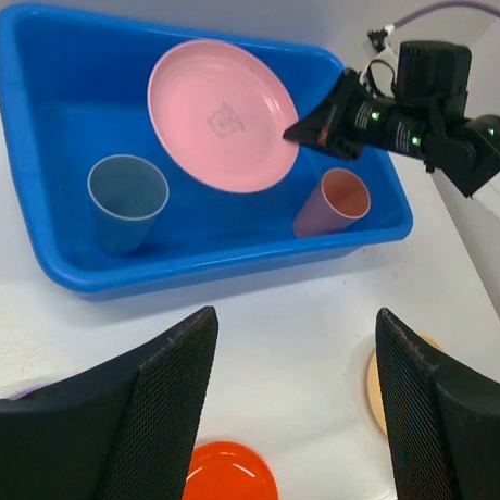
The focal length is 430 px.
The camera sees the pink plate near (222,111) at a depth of 549 mm.
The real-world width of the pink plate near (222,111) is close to 200 mm.
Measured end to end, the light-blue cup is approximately 119 mm.
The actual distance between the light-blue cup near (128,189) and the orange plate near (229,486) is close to 389 mm.
